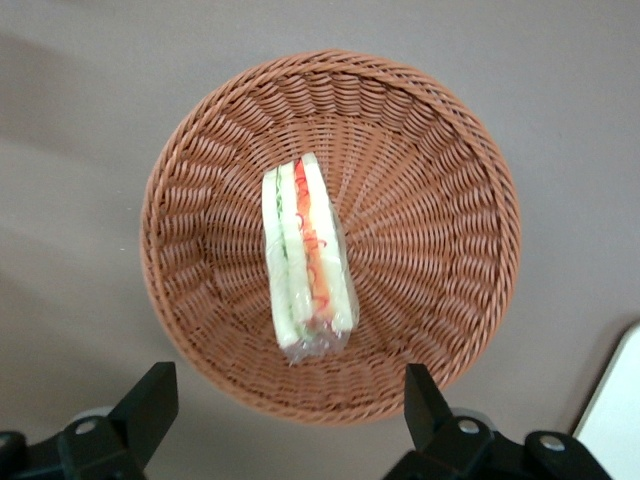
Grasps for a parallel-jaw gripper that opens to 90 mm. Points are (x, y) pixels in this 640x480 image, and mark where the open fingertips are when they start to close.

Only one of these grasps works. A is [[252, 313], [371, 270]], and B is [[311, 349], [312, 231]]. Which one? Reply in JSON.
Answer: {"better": "A", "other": "slips"}

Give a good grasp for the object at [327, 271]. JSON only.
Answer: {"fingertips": [[252, 296], [373, 287]]}

